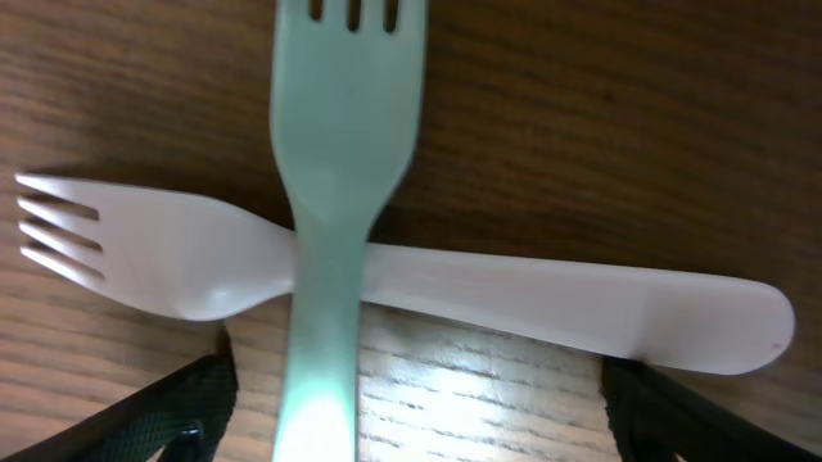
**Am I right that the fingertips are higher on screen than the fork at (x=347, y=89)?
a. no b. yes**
a.

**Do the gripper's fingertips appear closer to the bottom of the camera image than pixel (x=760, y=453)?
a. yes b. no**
b.

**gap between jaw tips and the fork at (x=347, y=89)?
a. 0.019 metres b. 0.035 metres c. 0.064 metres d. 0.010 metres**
c.

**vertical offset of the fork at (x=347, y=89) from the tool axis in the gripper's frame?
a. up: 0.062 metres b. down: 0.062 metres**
a.

